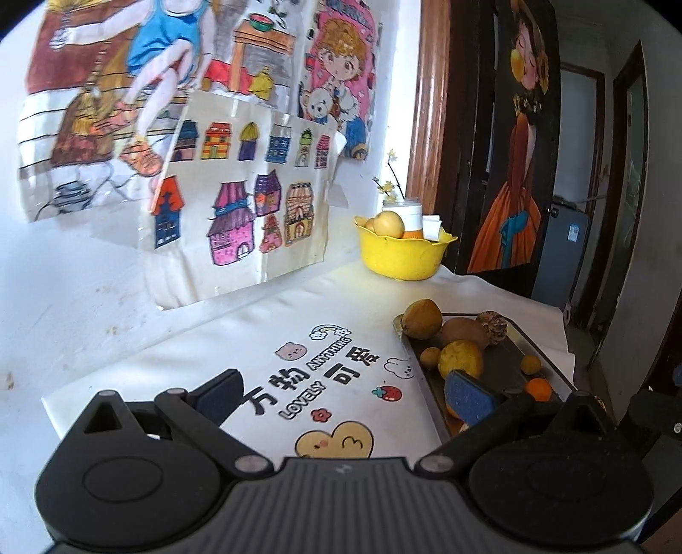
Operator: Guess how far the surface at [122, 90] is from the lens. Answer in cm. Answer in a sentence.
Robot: The camera's distance to the surface at [122, 90] comes out to 20.5 centimeters.
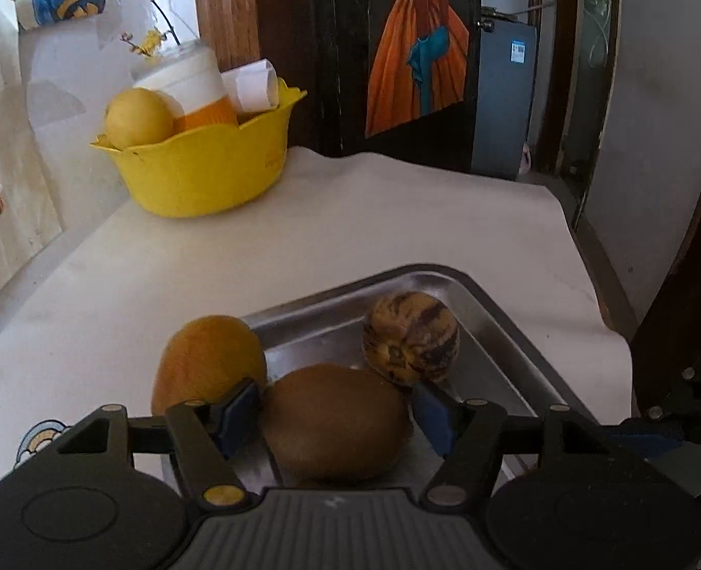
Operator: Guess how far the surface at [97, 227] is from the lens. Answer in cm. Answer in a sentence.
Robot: The camera's distance to the surface at [97, 227] comes out to 33.9 centimeters.
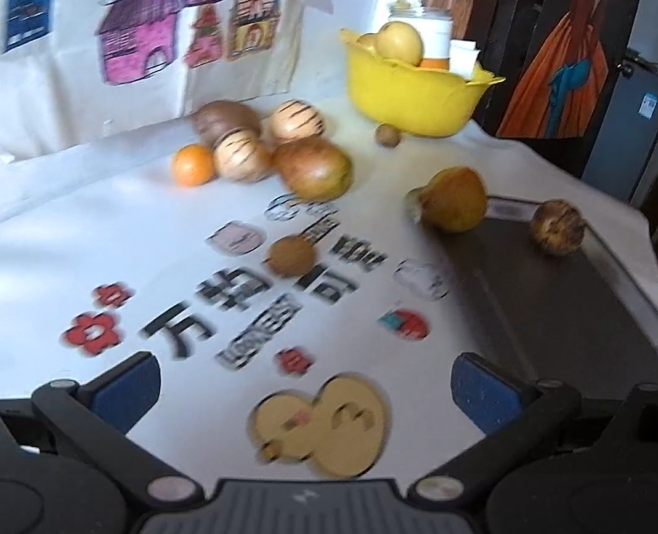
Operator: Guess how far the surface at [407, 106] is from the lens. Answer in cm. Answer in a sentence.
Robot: The camera's distance to the surface at [407, 106] comes out to 50.6 centimeters.
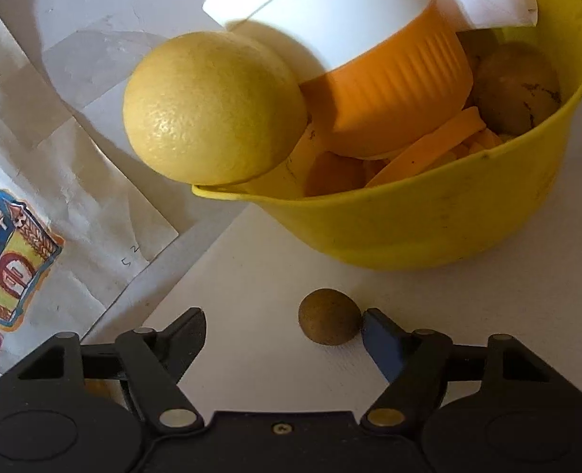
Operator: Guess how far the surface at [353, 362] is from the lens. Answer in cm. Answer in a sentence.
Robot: The camera's distance to the surface at [353, 362] comes out to 15.6 centimeters.
